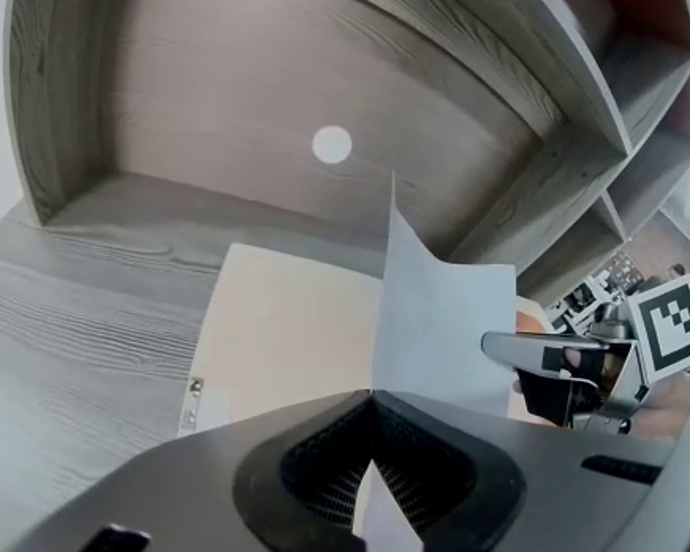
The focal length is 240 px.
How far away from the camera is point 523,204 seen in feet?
1.041

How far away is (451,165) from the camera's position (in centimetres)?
31.7

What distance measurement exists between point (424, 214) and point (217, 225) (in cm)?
31.2

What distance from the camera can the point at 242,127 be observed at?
0.251m

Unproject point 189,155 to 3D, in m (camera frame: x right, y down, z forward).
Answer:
(-0.203, -0.153, 0.263)

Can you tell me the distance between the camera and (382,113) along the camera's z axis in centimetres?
25.7

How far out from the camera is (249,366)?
0.586 feet

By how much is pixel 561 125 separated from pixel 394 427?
458mm

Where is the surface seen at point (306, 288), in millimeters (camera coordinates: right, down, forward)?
(-41, 13, 251)

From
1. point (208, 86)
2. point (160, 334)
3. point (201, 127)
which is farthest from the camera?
point (201, 127)

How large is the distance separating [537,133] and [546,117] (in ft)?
0.097

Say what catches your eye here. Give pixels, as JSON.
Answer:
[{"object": "sheet", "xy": [442, 326]}]

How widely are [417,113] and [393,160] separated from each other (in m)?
0.071

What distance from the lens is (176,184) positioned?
282 millimetres

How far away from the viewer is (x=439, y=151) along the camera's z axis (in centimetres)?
29.9

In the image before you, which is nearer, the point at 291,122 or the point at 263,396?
the point at 263,396

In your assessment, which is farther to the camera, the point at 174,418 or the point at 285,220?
the point at 285,220

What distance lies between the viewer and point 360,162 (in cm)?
30.5
